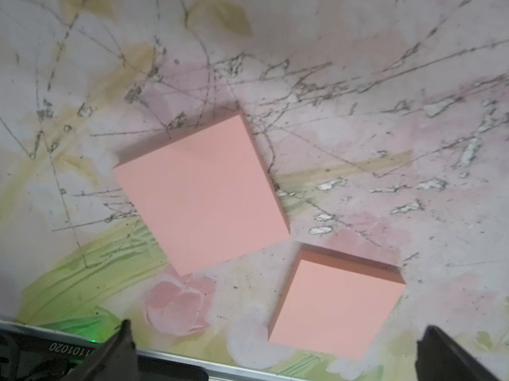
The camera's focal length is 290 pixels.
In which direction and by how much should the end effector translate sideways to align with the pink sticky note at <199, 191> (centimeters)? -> left: 4.5
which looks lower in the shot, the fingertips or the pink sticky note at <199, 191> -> the fingertips
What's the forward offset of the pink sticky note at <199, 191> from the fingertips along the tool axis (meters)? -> 0.081
